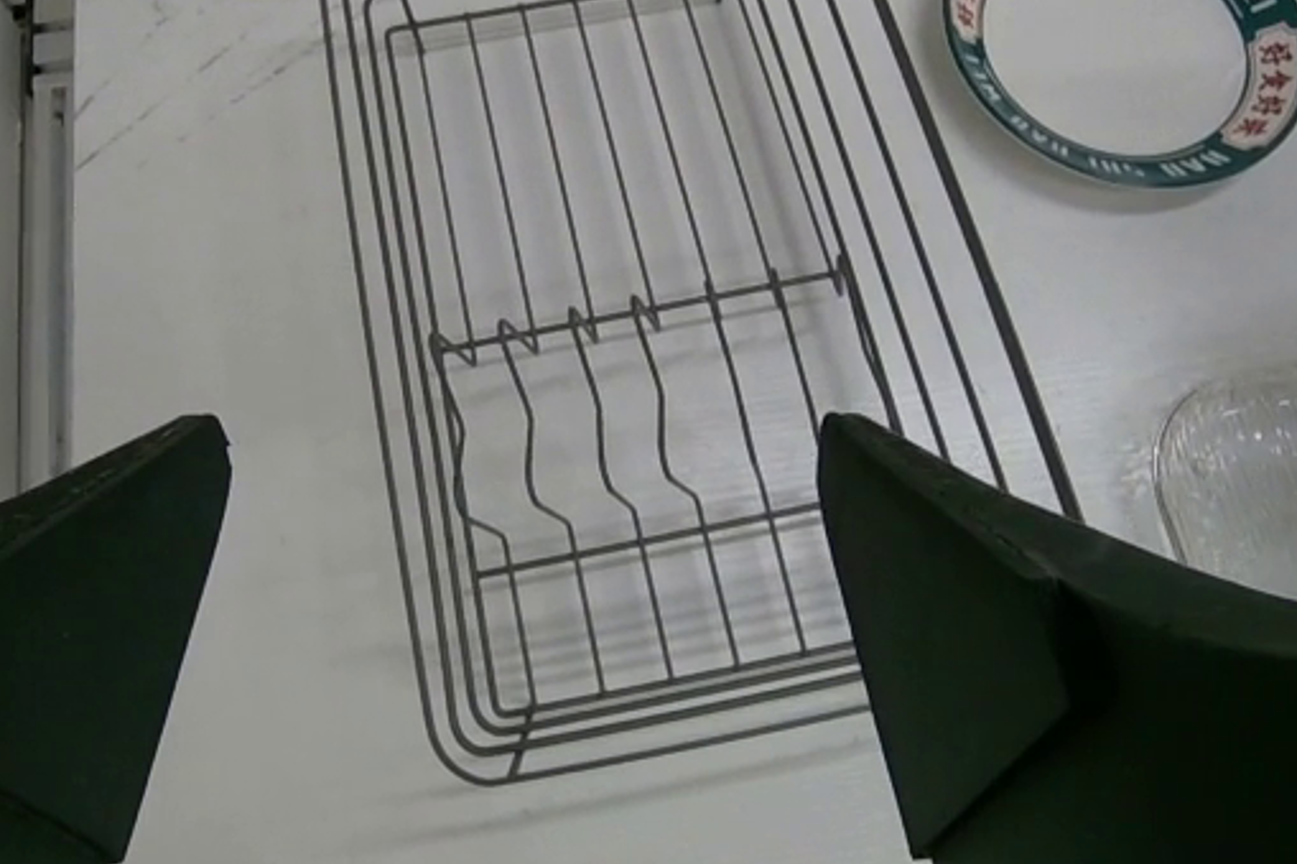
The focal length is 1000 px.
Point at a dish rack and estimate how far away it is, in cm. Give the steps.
Position in the image: (661, 225)
Edge pixels: (365, 340), (976, 238)
Apparent span = √((976 − 365)² + (340 − 238)²) = 619 px
Real span ≈ 31.9 cm
Depth = focal length × real span / apparent span = 1000 × 31.9 / 619 = 51.5 cm
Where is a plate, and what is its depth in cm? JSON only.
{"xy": [1125, 34], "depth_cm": 55.9}
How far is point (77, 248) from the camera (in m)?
0.528
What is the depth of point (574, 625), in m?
0.458
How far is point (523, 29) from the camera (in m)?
0.570
